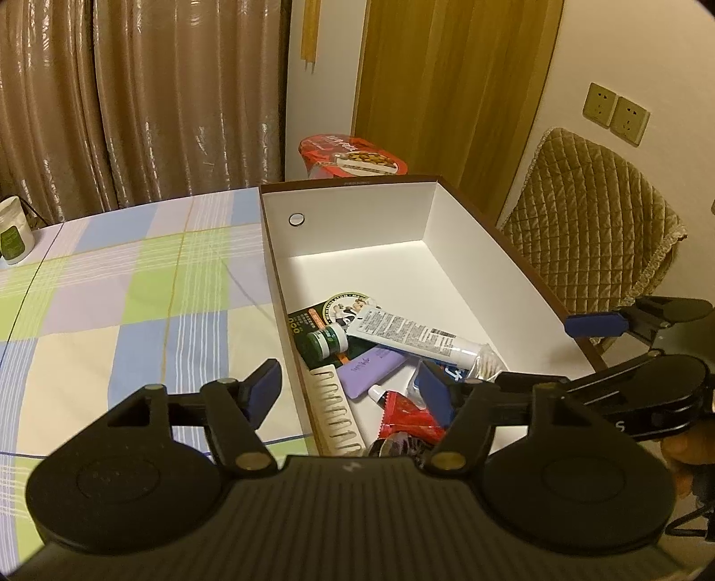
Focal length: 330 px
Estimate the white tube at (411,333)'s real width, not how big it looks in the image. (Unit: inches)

1.2

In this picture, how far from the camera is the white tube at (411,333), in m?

0.320

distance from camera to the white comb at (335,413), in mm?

259

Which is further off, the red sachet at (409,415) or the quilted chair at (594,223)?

quilted chair

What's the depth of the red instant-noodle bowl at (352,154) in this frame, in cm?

50.6

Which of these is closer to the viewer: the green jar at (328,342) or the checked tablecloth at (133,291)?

green jar

